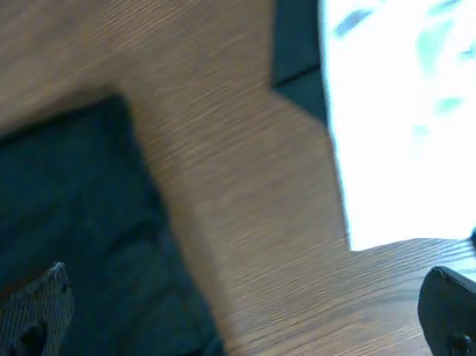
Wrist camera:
- Does reaching the dark cloth located at column 43, row 199 mean moving the hand left or right? Use a full sentence.
- The dark cloth located at column 43, row 199 lies to the gripper's left.
- How far ahead of your fingertips is the dark cloth located at column 43, row 199, counting only the way the gripper faces? Measure in inches. Roughly is fine. Use a full sentence.
- In the pointing direction, the distance still to close between the jaws and the dark cloth located at column 43, row 199 is 7 inches.
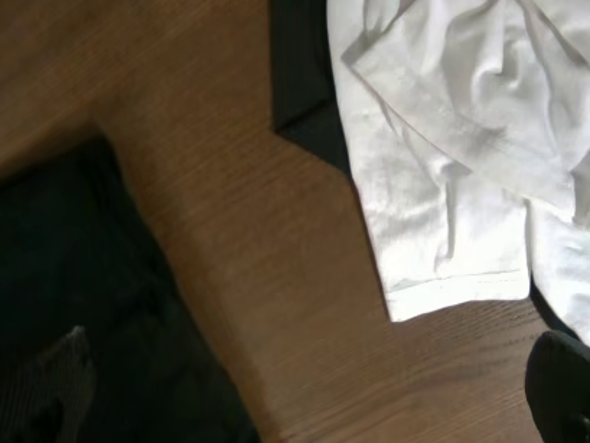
- Does reaching the dark cloth located at column 35, row 263 mean moving the hand left or right? Use a full sentence.
- The dark cloth located at column 35, row 263 lies to the gripper's left.
- How far ahead of your fingertips is the dark cloth located at column 35, row 263, counting only the way the gripper faces? Measure in inches. Roughly is fine. Use a full sentence.
- In the pointing direction, the distance still to close between the jaws and the dark cloth located at column 35, row 263 is 7 inches.
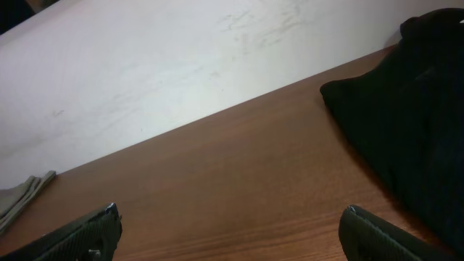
- Does reaching the dark cloth located at column 395, row 106 mean moving the hand left or right? Use a full sentence.
- The dark cloth located at column 395, row 106 lies to the gripper's right.
- How far ahead of your fingertips is the dark cloth located at column 395, row 106, counting only the way the gripper faces? Measure in inches. Roughly is fine. Use a full sentence.
- In the pointing direction, the distance still to close between the jaws and the dark cloth located at column 395, row 106 is 10 inches.
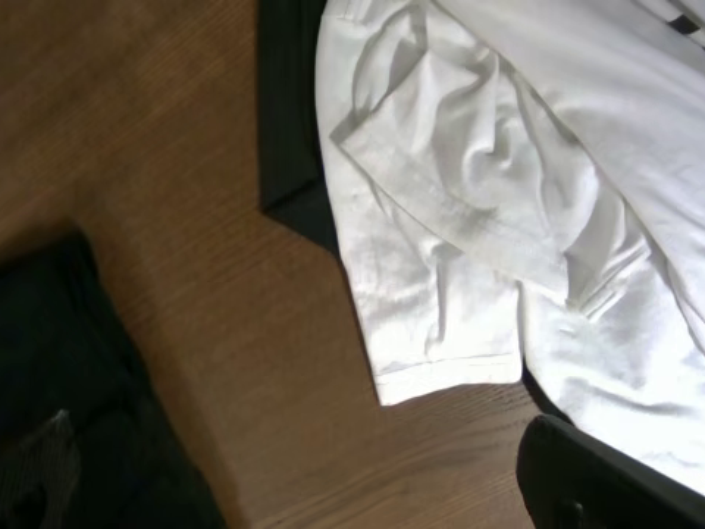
- Does reaching the dark cloth located at column 12, row 351 mean moving the hand left or right? Use a full sentence.
- The dark cloth located at column 12, row 351 lies to the gripper's left.
- How far ahead of your fingertips is the dark cloth located at column 12, row 351, counting only the way the gripper faces? Measure in inches. Roughly is fine. Use a full sentence.
- In the pointing direction, the distance still to close between the jaws and the dark cloth located at column 12, row 351 is 7 inches.
